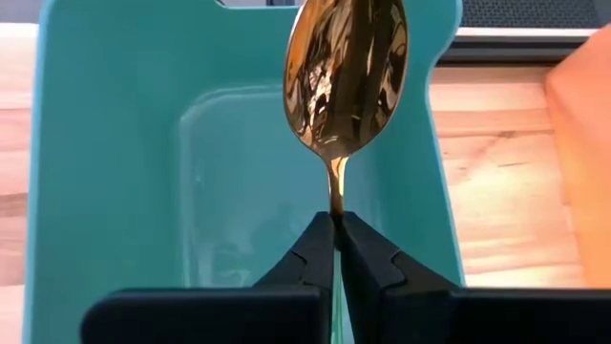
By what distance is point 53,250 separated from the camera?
0.361 feet

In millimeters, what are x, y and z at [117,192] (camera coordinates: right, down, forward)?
(-96, 9, 154)

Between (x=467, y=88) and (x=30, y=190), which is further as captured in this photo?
(x=467, y=88)

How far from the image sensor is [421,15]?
16.7 cm

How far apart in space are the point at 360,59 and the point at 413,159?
11.7 cm

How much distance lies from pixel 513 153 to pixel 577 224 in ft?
0.261

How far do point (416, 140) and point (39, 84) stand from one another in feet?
0.611

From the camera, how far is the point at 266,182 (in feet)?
0.763

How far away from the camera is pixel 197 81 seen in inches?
8.54

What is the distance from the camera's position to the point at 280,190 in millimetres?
233

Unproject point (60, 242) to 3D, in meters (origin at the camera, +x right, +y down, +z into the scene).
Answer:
(-0.092, 0.025, 0.113)

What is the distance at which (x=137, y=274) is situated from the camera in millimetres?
162

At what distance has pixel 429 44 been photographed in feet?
0.564

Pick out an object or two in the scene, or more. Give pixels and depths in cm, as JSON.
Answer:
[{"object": "teal bin", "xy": [115, 192], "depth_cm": 15.2}, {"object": "gold spoon", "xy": [346, 76], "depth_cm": 9.7}]

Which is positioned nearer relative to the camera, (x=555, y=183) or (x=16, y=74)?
(x=16, y=74)

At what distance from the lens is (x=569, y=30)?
0.282 meters

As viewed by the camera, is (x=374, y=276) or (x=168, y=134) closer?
(x=374, y=276)

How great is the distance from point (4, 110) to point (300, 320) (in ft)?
0.960
